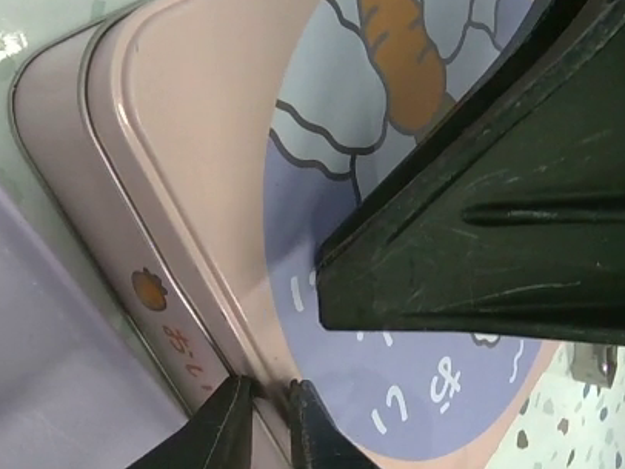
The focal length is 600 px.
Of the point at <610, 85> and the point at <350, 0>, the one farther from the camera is the point at <350, 0>.
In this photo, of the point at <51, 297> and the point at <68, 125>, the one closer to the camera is the point at <68, 125>.
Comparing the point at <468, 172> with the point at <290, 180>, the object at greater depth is the point at <290, 180>.
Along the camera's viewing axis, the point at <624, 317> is four inches out.
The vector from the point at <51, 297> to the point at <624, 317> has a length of five inches.
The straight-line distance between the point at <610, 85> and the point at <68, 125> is four inches.
